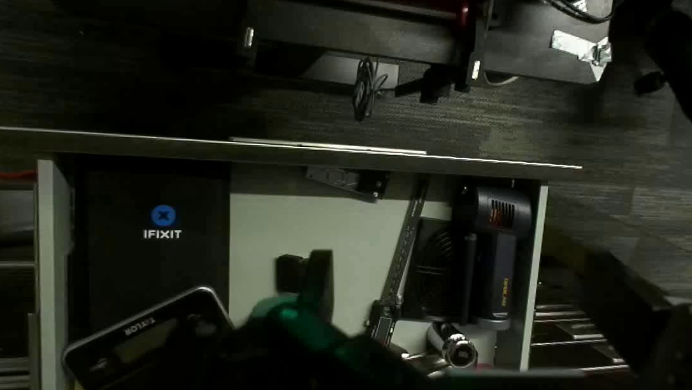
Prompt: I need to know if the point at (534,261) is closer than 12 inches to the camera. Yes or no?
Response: no

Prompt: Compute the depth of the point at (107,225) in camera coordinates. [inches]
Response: The depth is 17.8 inches.

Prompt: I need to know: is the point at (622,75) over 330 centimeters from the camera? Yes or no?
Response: no

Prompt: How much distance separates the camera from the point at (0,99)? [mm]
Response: 1193 millimeters from the camera.

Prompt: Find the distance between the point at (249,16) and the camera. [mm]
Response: It's about 433 millimeters away.

